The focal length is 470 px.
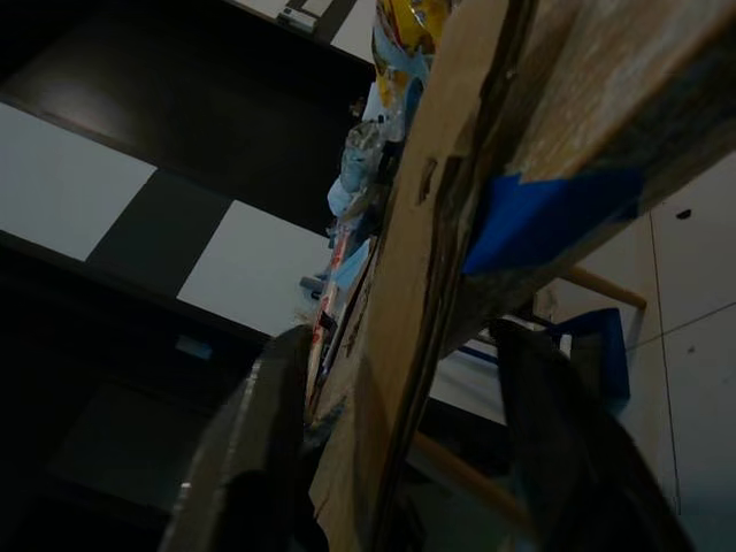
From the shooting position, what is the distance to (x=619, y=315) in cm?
103.9

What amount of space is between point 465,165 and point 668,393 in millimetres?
1002

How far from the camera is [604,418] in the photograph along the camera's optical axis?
75 millimetres

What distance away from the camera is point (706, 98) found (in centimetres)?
8.3

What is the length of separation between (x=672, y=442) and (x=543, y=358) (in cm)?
97.1

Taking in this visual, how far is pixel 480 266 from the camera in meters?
0.078

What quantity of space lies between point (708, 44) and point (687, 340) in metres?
0.984

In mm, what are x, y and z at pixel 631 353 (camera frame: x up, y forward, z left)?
(-174, 969, -553)

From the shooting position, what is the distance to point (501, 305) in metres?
0.091

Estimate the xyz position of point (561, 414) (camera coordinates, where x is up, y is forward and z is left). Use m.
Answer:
(-0.023, 0.075, -0.031)

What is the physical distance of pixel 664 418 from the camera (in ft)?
2.846

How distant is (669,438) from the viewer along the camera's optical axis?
847 mm

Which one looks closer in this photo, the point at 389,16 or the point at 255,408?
the point at 255,408

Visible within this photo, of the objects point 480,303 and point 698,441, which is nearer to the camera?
point 480,303

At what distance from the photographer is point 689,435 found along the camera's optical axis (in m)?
0.824

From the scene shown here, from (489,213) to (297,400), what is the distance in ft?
0.153

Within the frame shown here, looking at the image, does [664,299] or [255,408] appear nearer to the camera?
[255,408]

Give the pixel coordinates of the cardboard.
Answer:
(427,265)
